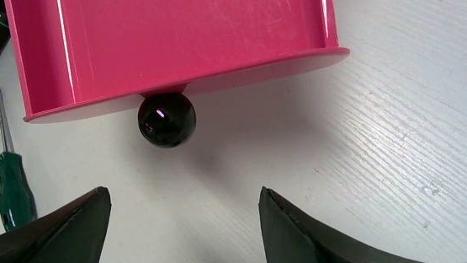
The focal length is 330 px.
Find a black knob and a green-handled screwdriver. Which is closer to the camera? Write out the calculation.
Black knob: pixel (167, 115), depth ≈ 16.1 cm
Green-handled screwdriver: pixel (15, 200), depth ≈ 34.9 cm
Comparison: 16.1 < 34.9
Closer: black knob
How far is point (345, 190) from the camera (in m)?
0.24
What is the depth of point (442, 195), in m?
0.21
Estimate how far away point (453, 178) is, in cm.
21.0
